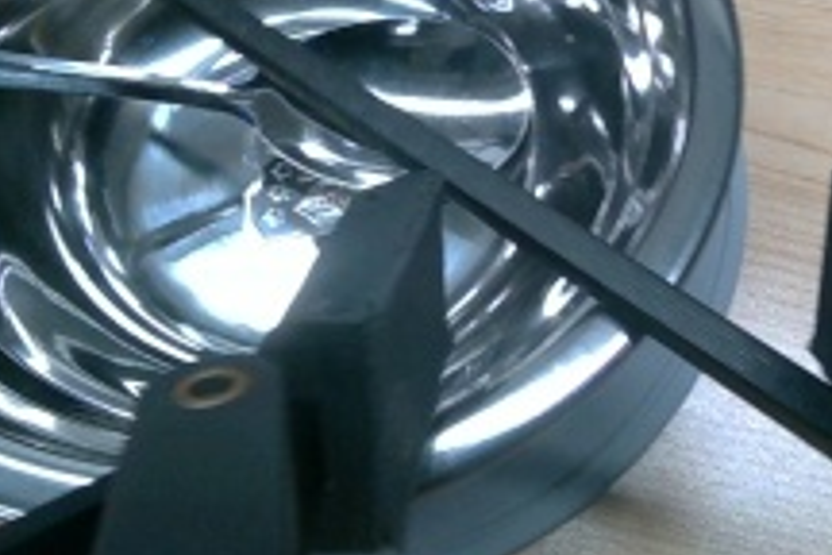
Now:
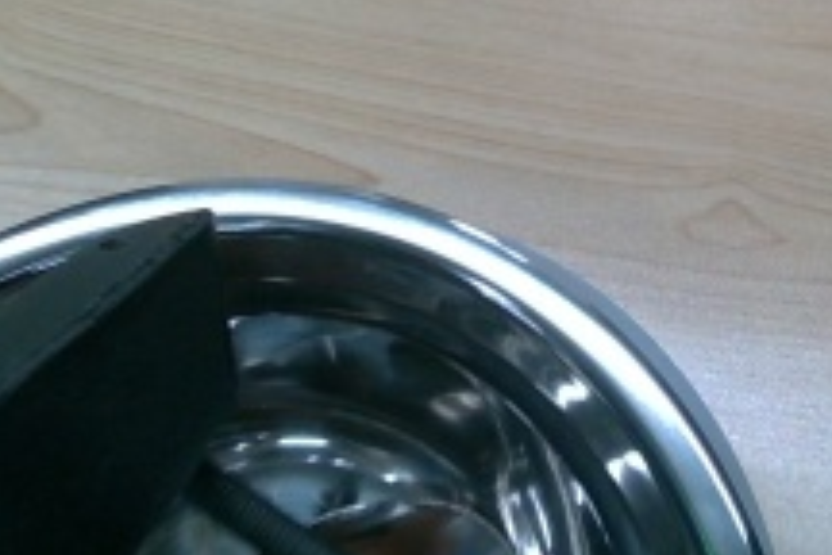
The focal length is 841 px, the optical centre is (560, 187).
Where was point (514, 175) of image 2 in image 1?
out of view
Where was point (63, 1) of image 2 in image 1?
out of view
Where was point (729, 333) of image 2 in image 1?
out of view
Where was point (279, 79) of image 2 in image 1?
out of view
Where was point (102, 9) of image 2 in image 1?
out of view
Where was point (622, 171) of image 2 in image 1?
out of view
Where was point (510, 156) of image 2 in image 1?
out of view
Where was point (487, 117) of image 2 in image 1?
out of view
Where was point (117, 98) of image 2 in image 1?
out of view
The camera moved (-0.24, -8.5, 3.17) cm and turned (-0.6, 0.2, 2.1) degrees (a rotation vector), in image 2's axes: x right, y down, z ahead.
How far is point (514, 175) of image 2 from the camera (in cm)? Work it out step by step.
Match in image 1: out of view, so can't triangulate
Depth ≈ 17.6 cm
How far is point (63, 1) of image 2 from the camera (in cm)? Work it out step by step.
Match in image 1: out of view, so can't triangulate
Depth ≈ 18.7 cm
